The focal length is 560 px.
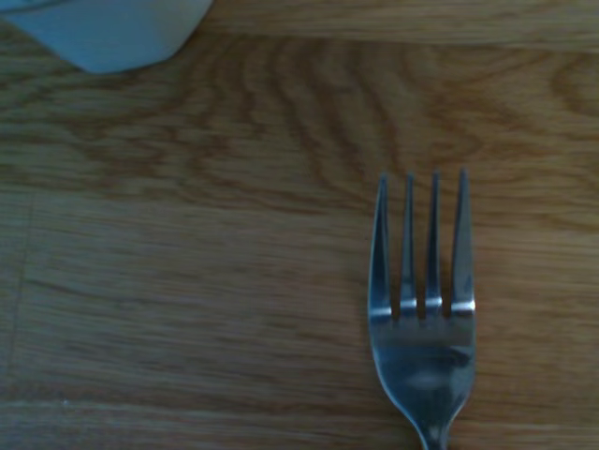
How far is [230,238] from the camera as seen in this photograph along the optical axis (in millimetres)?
161

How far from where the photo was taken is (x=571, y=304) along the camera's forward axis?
155 millimetres

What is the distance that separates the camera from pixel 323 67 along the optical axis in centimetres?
16.7

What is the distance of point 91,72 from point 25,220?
47 mm

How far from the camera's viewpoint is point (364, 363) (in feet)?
0.507

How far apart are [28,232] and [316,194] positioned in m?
0.084

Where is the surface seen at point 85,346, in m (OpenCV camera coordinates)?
(-0.062, 0.033, 0.158)

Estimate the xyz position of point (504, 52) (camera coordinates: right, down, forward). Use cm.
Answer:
(5.8, -5.1, 16.5)

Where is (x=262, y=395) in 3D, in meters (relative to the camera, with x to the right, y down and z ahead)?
(-0.012, 0.046, 0.154)

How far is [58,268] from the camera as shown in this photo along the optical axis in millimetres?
161

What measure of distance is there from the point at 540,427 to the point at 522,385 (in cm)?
1.2

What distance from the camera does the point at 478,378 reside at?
15.3 centimetres

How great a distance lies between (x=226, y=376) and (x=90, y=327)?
1.60 inches

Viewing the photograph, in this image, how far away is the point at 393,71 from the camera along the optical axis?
0.166m

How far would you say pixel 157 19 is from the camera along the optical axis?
0.481ft

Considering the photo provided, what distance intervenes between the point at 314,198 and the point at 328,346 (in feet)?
0.138

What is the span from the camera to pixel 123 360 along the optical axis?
0.515 ft

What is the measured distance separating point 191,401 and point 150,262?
0.132 feet
